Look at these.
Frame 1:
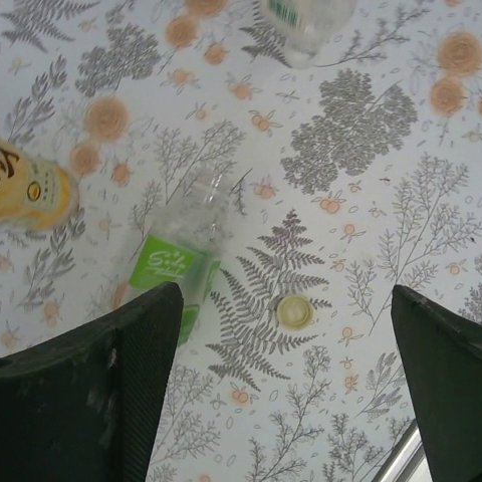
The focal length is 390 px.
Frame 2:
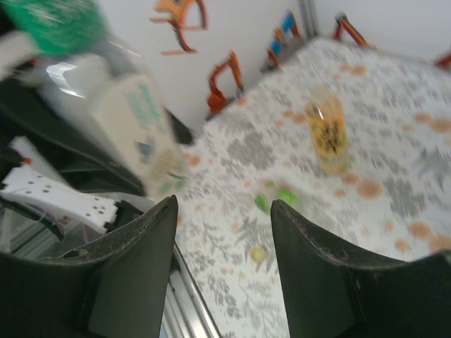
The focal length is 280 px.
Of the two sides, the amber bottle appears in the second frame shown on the right.
